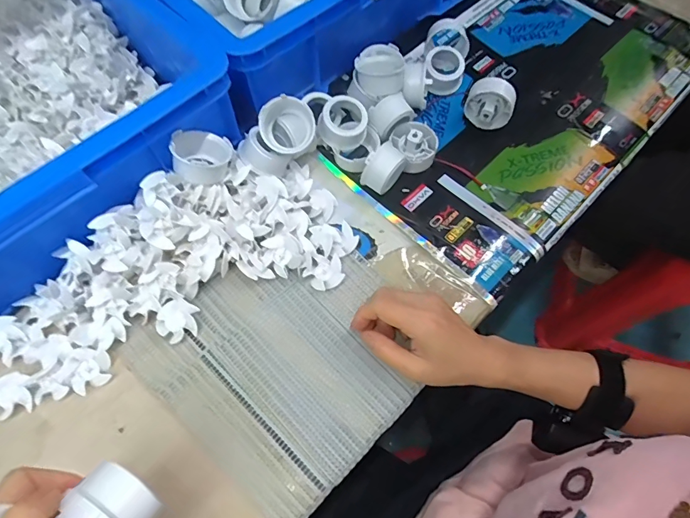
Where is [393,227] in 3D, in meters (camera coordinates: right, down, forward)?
(0.053, -0.033, 0.441)

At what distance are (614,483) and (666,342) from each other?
120.4 cm

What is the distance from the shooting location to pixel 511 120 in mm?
476

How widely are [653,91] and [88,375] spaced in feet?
2.306

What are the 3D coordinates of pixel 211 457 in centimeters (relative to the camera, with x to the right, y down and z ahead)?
(-11.3, 16.8, 35.2)

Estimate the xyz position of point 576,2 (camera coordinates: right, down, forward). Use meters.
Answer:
(0.334, -0.369, 0.586)

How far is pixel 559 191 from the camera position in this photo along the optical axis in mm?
449

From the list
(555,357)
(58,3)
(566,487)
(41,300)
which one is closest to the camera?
(566,487)

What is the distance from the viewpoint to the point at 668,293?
75.6 centimetres

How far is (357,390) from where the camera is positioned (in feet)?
1.210

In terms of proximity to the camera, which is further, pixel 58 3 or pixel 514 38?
pixel 514 38

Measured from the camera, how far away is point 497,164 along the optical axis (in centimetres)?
47.1

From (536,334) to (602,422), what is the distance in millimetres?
857

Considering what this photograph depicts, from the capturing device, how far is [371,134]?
466mm

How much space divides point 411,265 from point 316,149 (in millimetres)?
174

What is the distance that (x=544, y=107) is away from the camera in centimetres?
50.7

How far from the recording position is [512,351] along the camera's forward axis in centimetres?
35.8

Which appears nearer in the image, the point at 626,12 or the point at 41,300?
the point at 41,300

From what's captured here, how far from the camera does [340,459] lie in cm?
34.4

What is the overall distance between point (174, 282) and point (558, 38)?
0.579 m

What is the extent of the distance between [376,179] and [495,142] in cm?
17.5

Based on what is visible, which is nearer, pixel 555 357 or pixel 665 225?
pixel 555 357

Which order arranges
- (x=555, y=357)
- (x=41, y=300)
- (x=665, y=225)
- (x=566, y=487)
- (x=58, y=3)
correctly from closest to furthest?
(x=566, y=487), (x=555, y=357), (x=41, y=300), (x=58, y=3), (x=665, y=225)
